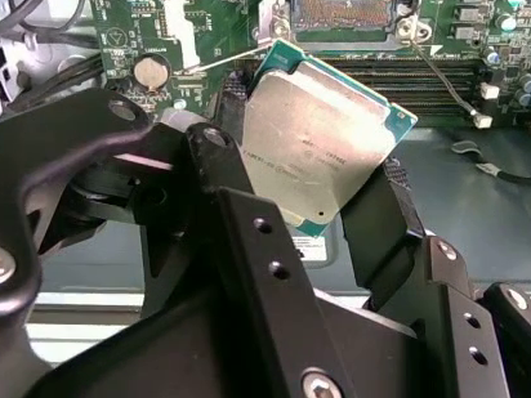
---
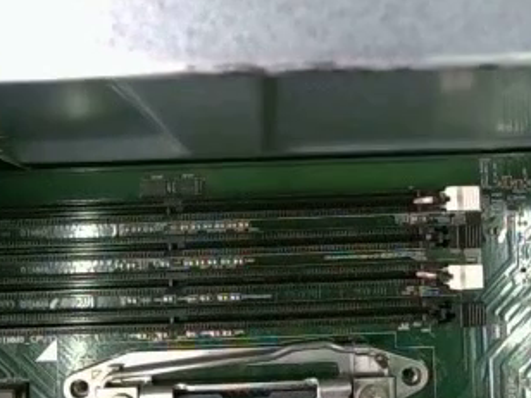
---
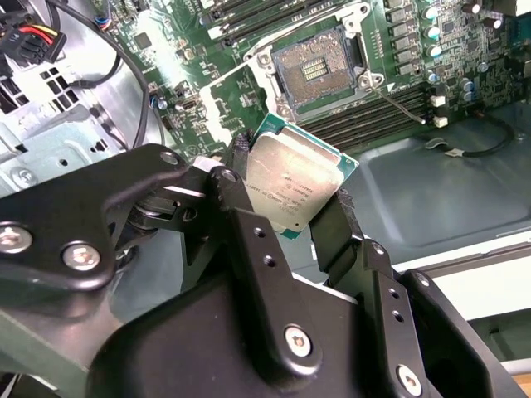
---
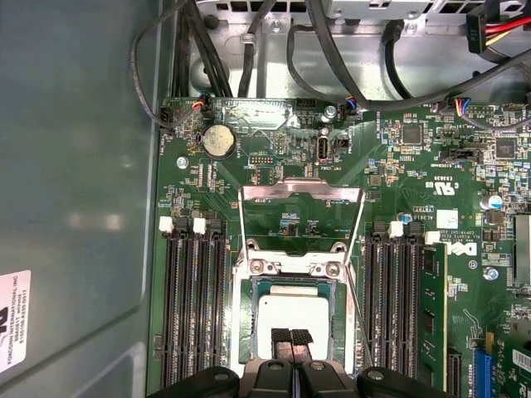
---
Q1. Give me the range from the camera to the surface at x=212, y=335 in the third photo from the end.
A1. 19 cm

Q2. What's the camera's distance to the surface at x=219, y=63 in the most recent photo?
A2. 23 cm

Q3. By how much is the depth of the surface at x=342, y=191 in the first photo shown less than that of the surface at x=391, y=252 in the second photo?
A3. 4 cm

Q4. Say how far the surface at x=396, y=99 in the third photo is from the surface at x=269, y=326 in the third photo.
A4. 27 cm

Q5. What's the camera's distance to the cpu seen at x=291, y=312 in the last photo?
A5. 20 cm

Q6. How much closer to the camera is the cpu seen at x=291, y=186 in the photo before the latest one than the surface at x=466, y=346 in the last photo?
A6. 5 cm

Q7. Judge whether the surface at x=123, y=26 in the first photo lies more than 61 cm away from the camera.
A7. no

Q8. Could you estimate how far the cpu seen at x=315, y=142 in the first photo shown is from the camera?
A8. 15 cm

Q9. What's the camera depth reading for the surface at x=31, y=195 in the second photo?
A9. 20 cm

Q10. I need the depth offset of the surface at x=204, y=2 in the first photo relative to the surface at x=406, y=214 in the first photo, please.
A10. 15 cm

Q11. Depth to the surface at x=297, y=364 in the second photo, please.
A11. 19 cm

